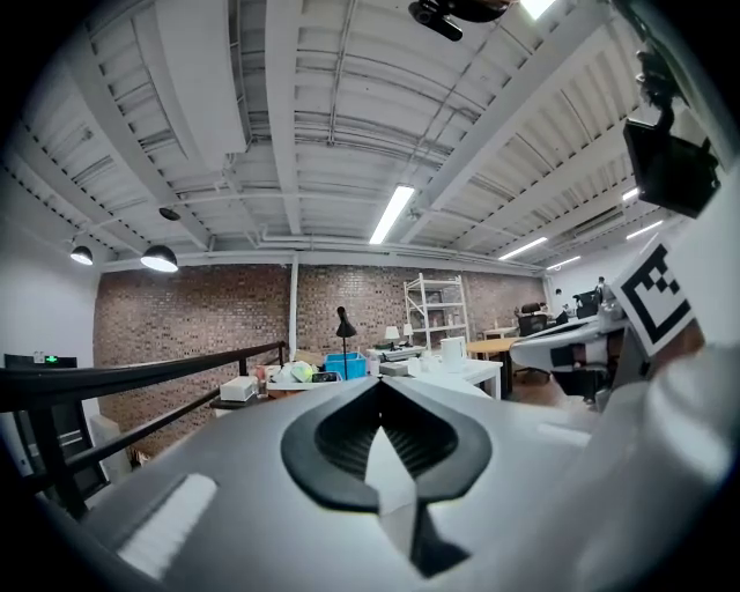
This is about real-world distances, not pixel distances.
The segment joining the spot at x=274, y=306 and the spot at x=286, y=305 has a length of 0.21 m.
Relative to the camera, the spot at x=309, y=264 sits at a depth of 3.18 m.
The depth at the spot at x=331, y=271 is 3.27 m.
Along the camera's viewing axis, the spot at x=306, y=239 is 2.70 m out.
